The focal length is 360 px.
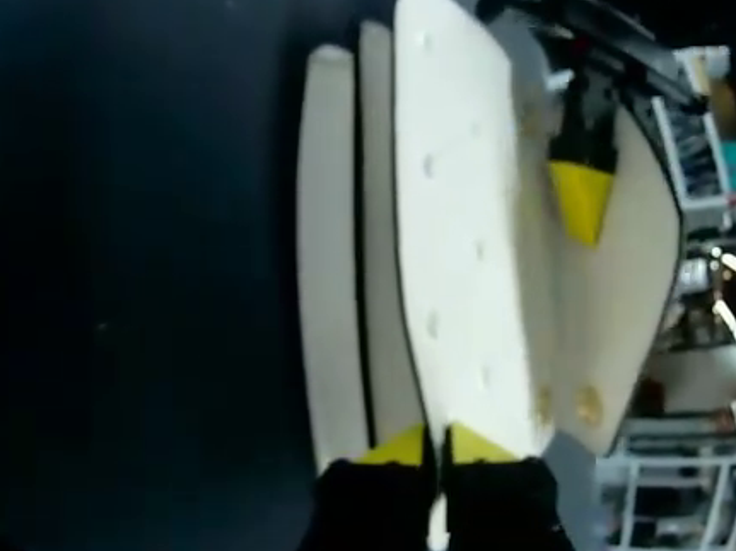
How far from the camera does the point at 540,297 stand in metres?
0.158

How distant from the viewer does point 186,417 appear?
0.325 feet

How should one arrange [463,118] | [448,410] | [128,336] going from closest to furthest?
[128,336] < [448,410] < [463,118]

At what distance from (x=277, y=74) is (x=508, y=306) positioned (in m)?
0.141

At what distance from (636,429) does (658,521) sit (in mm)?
1219

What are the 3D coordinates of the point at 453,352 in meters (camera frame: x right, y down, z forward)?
(0.028, 0.026, 0.117)

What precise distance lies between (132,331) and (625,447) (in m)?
3.786

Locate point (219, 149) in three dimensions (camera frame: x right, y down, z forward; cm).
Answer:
(-5.5, -4.5, 11.8)

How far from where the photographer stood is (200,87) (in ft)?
0.368

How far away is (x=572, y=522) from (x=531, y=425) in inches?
14.51

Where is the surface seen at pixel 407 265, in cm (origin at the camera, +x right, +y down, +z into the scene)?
(1.1, -0.3, 10.5)

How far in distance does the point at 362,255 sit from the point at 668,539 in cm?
463.4

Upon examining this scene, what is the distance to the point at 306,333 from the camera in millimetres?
136

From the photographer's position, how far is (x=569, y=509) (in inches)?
13.03

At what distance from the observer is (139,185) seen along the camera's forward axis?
9.7 centimetres

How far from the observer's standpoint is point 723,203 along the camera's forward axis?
1588 mm

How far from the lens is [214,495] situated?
0.098 meters

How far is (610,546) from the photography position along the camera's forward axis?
8.255 feet

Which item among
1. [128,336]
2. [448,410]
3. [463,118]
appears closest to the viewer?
[128,336]

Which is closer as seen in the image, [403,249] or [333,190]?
[403,249]

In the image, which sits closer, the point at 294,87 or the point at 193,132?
the point at 193,132

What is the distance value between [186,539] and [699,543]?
15.656 feet

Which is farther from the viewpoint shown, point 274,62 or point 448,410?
point 274,62
